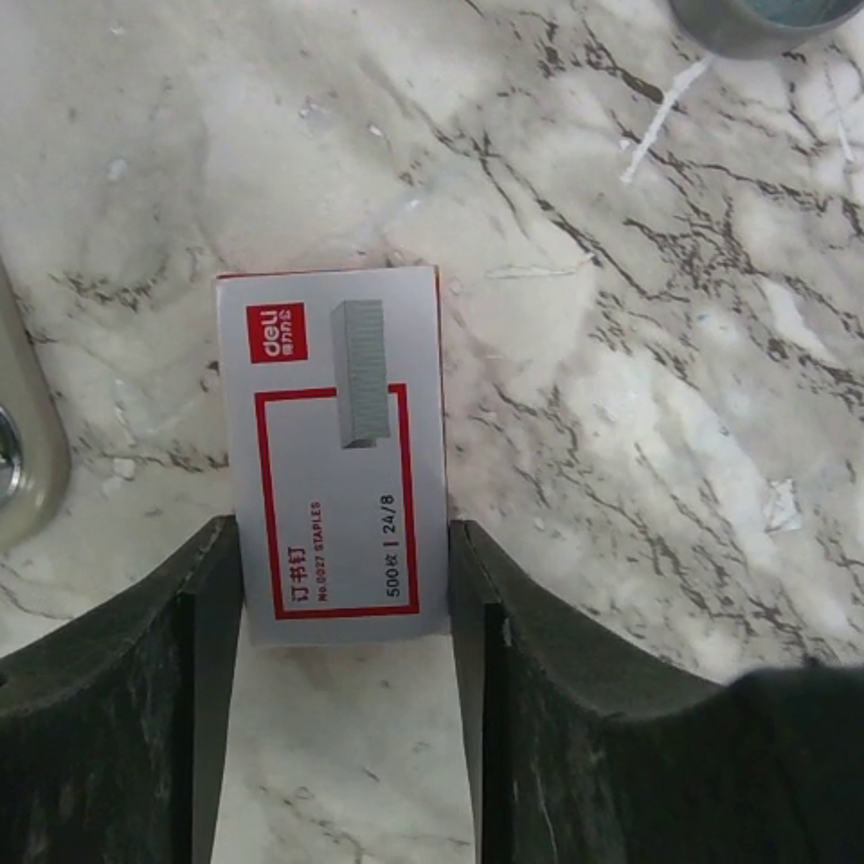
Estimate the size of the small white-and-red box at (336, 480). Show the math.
Physical size ≈ 7.0 cm
Endpoints: (326, 273), (344, 642)
Size in the image = sqrt((344 - 326)^2 + (642 - 273)^2) = 369 px
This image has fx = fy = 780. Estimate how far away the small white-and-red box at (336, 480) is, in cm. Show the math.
Distance = focal length * physical size / size in the image = 780 * 7.0 / 369 = 14.8 cm
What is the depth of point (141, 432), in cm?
14.9
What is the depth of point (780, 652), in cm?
16.3
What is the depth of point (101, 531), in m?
0.153
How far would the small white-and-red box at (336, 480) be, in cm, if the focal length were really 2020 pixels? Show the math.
Distance = focal length * physical size / size in the image = 2020 * 7.0 / 369 = 38.3 cm
